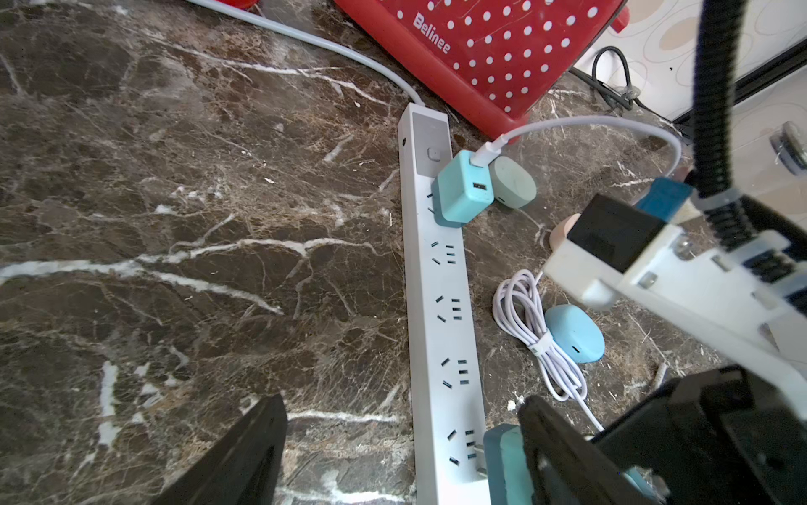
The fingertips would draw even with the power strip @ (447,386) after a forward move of 0.07 meters.
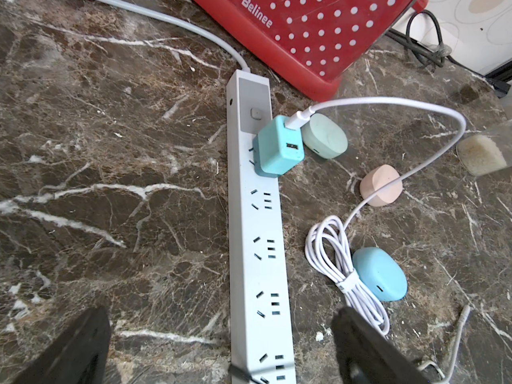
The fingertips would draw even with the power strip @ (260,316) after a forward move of 0.08 meters.
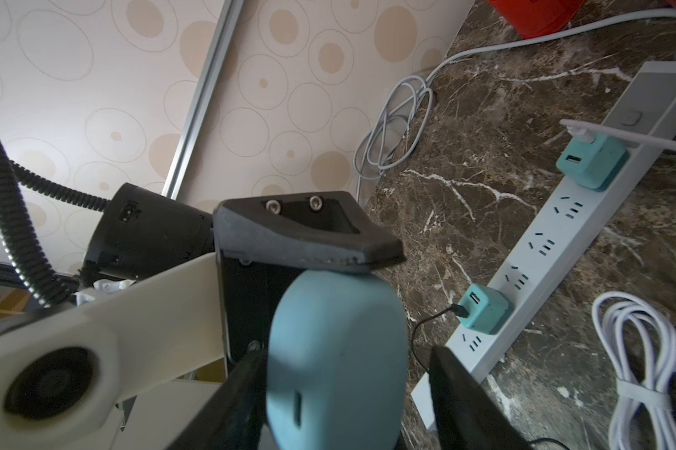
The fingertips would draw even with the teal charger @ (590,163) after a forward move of 0.17 meters.
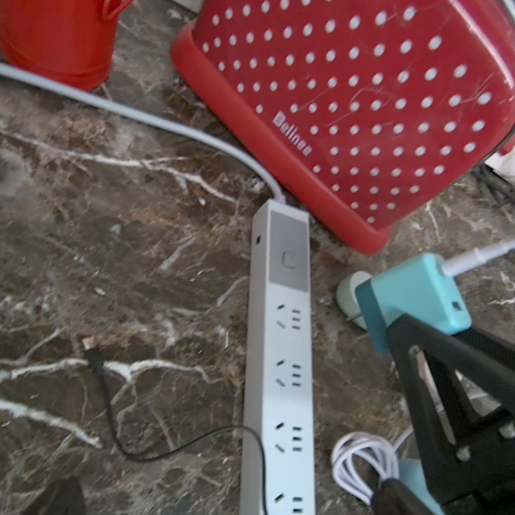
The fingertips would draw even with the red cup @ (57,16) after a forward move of 0.24 meters.
